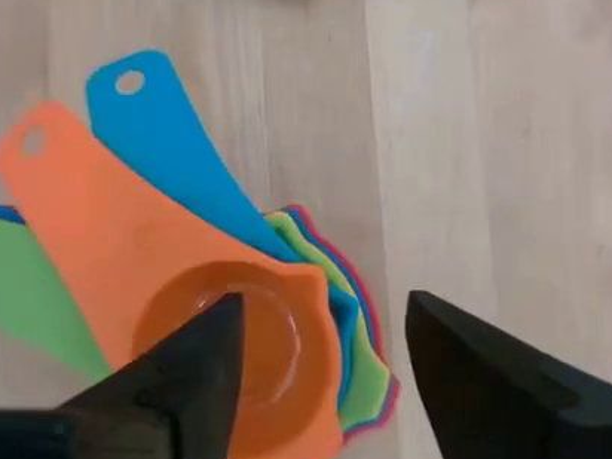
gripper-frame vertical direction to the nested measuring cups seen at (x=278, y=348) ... Down.
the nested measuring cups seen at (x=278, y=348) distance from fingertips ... 33 millimetres.
